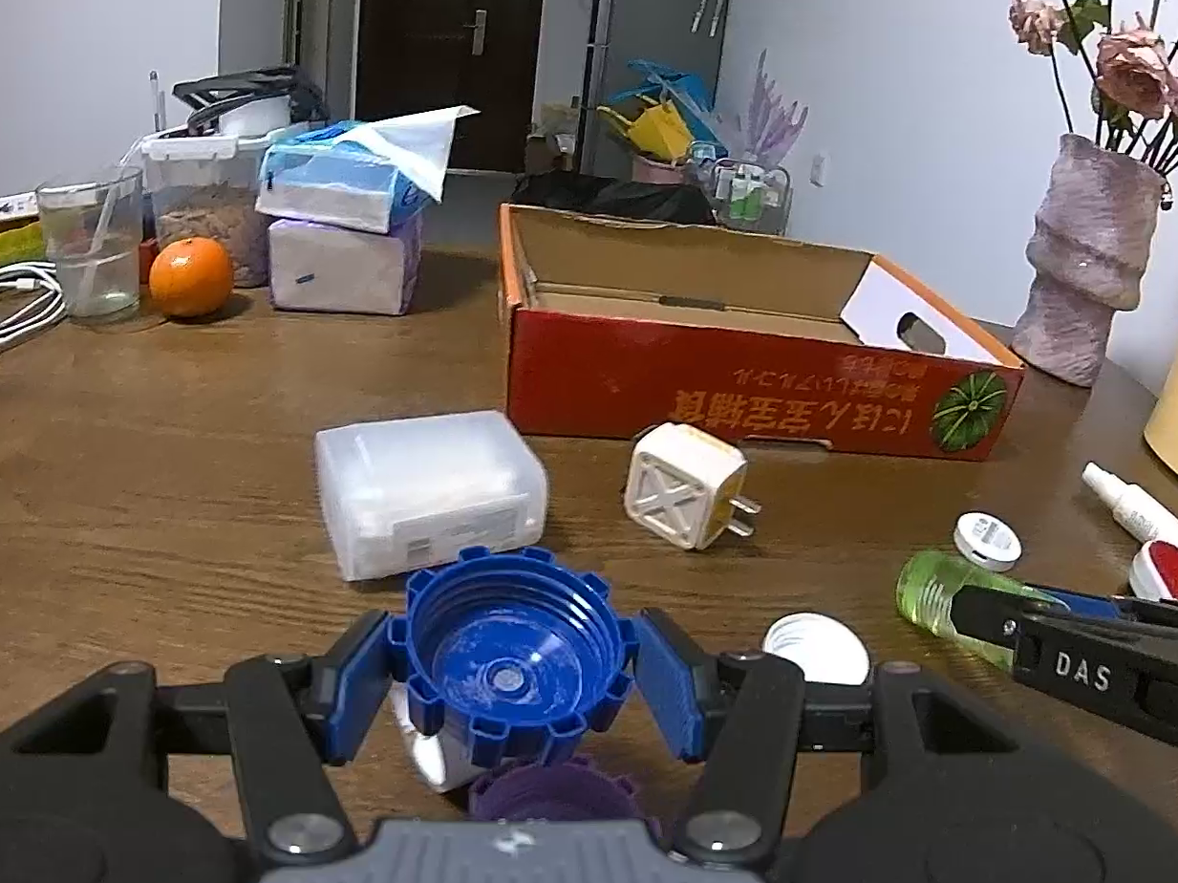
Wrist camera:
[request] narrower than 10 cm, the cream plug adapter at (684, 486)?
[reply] yes
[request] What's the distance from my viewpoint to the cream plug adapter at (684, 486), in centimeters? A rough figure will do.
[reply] Depth: 30 cm.
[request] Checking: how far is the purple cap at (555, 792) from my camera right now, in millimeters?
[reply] It's about 184 mm away.
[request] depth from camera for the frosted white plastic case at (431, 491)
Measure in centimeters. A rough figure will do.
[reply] Somewhere near 27 cm.
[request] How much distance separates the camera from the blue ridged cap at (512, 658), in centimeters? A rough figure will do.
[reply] It's 15 cm away.
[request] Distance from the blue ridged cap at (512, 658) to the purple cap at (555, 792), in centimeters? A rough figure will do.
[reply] 6 cm
